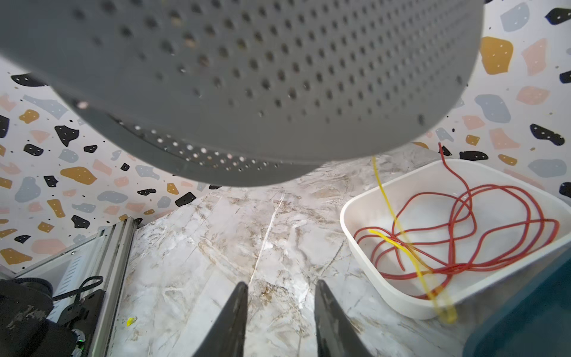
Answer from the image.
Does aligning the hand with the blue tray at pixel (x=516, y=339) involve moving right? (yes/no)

Yes.

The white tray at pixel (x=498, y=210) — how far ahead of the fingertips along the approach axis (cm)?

17.7 cm.

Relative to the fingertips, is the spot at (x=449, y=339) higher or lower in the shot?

Lower.

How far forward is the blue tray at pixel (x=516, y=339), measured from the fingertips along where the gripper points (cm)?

4.8 cm.

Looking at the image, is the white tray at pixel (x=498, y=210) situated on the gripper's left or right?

Right.

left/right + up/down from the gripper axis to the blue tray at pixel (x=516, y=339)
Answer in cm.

Right: 24.0 cm; down: 14.1 cm.

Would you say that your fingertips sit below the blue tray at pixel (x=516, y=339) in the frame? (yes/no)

No.

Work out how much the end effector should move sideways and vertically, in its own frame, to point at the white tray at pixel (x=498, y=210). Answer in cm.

Right: 32.2 cm; down: 8.6 cm.

